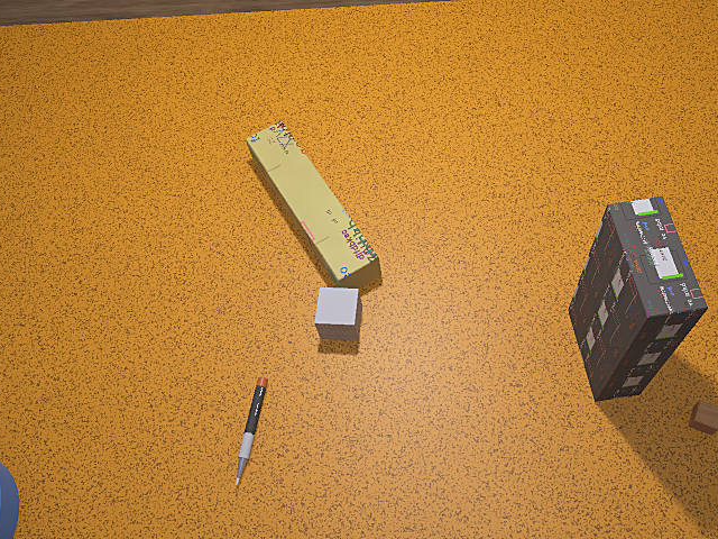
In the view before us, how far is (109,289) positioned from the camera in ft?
2.249

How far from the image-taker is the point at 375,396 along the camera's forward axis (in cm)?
60.2

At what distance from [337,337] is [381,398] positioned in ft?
0.230

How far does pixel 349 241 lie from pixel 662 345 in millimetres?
289

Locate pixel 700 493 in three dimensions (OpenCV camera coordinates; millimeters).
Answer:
(272, 179, 534)

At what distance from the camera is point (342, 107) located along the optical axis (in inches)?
30.23

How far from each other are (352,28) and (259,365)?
43.6 cm

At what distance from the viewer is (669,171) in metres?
0.681

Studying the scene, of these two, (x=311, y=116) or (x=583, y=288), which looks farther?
(x=311, y=116)

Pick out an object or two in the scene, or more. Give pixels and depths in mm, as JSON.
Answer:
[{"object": "pen", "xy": [251, 425], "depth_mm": 593}, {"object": "block", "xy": [706, 418], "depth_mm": 543}, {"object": "box", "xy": [314, 208], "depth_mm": 663}]

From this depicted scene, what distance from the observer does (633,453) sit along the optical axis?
0.554 metres

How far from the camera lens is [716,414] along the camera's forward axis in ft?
1.781

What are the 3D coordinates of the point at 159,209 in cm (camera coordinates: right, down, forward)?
(-20.9, -6.3, 72.6)

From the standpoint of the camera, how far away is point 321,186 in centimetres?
67.4

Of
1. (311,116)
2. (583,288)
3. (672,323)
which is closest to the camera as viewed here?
(672,323)

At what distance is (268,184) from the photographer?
727 mm

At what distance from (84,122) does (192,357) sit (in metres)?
0.336
